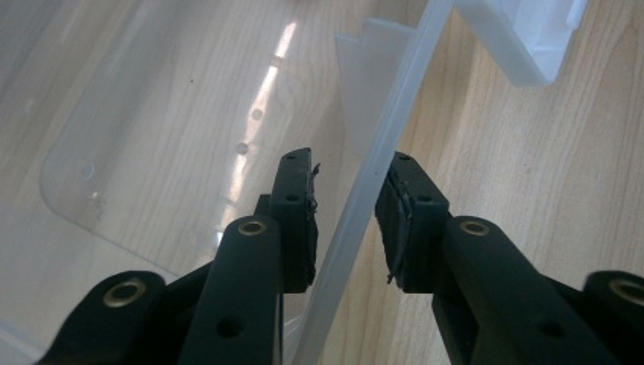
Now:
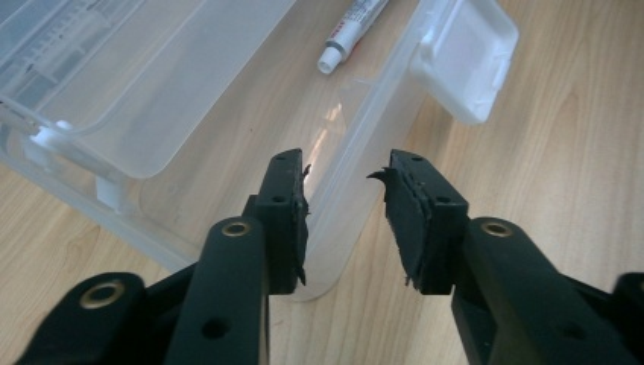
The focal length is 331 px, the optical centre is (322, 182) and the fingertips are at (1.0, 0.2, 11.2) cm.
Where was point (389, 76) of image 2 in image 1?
[436, 15]
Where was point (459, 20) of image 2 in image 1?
out of view
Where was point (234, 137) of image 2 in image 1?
[167, 92]
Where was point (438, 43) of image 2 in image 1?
out of view
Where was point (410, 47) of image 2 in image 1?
out of view
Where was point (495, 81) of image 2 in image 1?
[571, 15]
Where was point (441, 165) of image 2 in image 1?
[457, 130]
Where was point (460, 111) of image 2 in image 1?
[519, 67]
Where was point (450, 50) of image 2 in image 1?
out of view
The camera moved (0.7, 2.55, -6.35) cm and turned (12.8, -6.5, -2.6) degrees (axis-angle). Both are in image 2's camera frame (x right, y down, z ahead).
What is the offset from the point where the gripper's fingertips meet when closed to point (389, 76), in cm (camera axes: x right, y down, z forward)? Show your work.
Same point in image 1: (436, 15)
Lens distortion: small
Corrected for the turn = (436, 15) rotated by (-12.8, 6.5, 2.6) degrees = (474, 100)
Disparity in x = 474 - 389 = 85 px
Pixels from centre = 474 - 322 = 152 px
Depth = (focal length * move right - pixels from centre * move ahead) / disparity = (331 * 0.7 - 152 * (-6.35)) / 85 = (231.7 - (-965.2)) / 85 = 1196.9 / 85 = 14.1 cm
Right of the camera = (x - centre x) * depth / focal length = (389 - 322) * 14.1 / 331 = 2.9 cm
Down from the camera = (y - centre y) * depth / focal length = (76 - 182) * 14.1 / 331 = -4.5 cm
From the fingertips = (right, down, depth) - fingertips = (2.9, -4.5, 14.1) - (1.0, 0.2, 11.2) = (1.9, -4.7, 2.9) cm
If I closed now, would that point be between the fingertips? no
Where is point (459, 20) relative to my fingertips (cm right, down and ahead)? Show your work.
Same point in image 1: out of view, so can't triangulate
Depth ~ 17.0 cm
Right of the camera = (x - centre x) * depth / focal length = (459 - 322) * 17.0 / 331 = 7.0 cm
Down from the camera = (y - centre y) * depth / focal length = (20 - 182) * 17.0 / 331 = -8.3 cm
From the fingertips = (right, down, depth) - fingertips = (7.0, -8.3, 17.0) - (1.0, 0.2, 11.2) = (6.0, -8.5, 5.8) cm
If I closed now, would that point be between the fingertips? no
